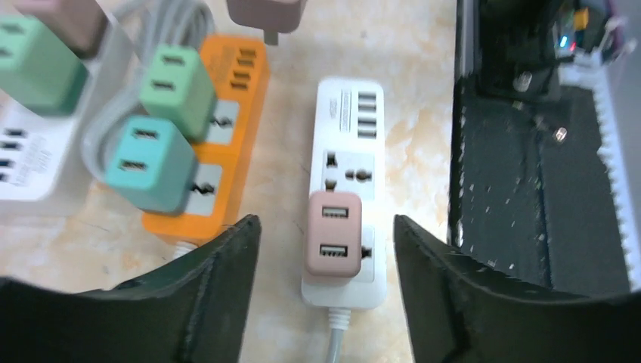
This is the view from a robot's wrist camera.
(1) The white socket strip at (x=350, y=110): left or right of the hand?
Solution: right
